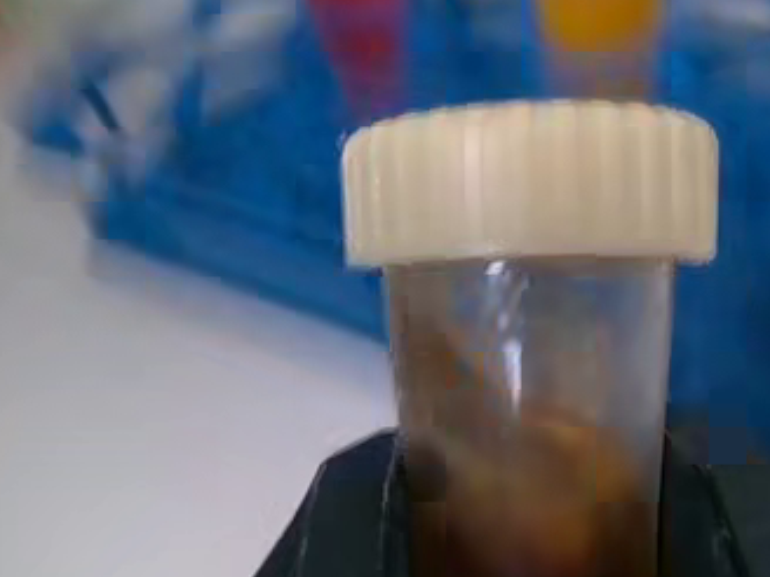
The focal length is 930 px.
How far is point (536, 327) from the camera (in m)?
0.076
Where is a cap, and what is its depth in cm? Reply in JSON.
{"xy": [548, 177], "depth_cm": 7.2}
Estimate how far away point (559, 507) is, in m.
0.078
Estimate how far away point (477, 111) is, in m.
0.073
